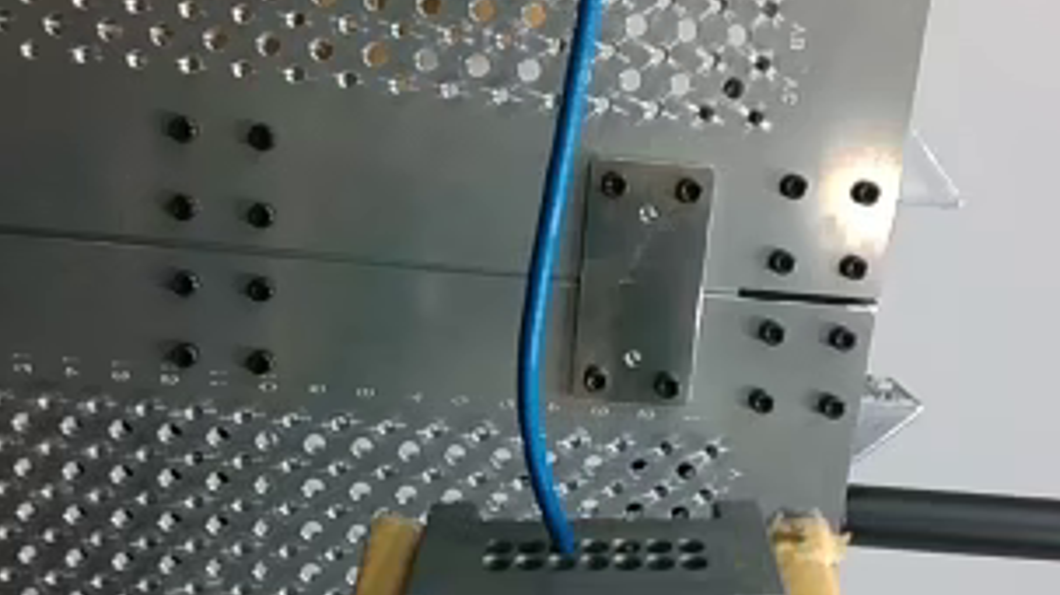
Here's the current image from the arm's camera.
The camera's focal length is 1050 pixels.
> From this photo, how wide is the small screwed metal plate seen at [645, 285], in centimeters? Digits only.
4.9
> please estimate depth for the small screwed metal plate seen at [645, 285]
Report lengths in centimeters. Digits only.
42.9
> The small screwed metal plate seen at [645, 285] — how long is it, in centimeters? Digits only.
9.7
